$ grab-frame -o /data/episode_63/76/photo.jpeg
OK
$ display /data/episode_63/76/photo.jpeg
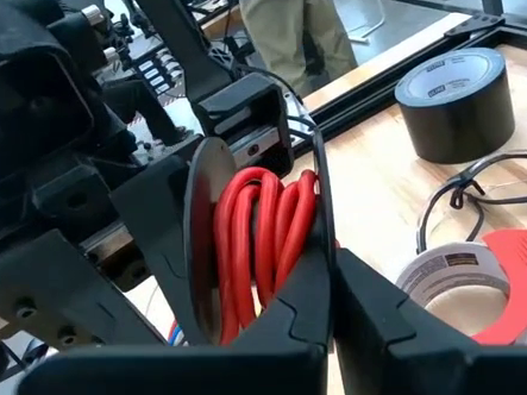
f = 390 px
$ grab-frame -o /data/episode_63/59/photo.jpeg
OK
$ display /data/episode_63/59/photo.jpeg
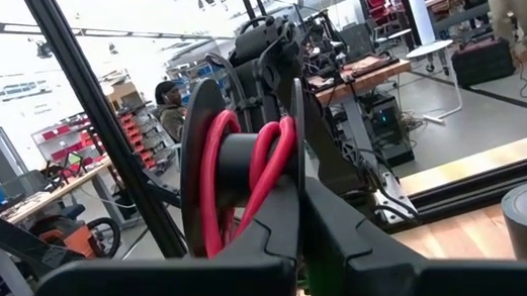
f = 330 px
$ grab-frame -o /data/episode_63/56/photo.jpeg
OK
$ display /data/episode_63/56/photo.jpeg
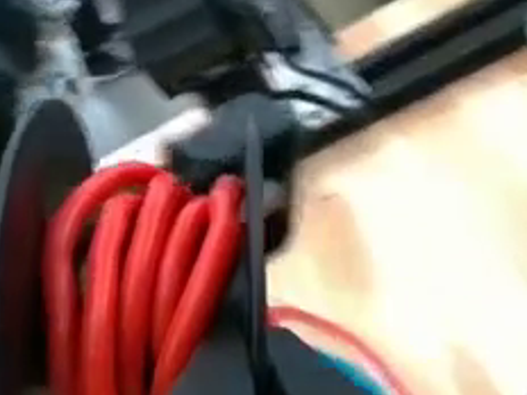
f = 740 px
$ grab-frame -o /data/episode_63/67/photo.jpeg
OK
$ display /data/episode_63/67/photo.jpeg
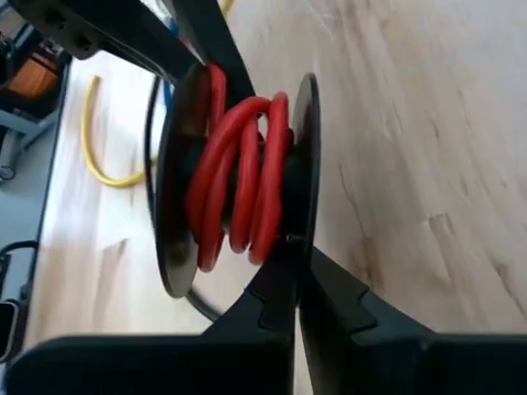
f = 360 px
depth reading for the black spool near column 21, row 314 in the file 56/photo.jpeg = 0.10m
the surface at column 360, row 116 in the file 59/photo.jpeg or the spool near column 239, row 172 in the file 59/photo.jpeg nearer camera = the spool near column 239, row 172 in the file 59/photo.jpeg
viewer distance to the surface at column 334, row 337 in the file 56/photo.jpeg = 0.40m
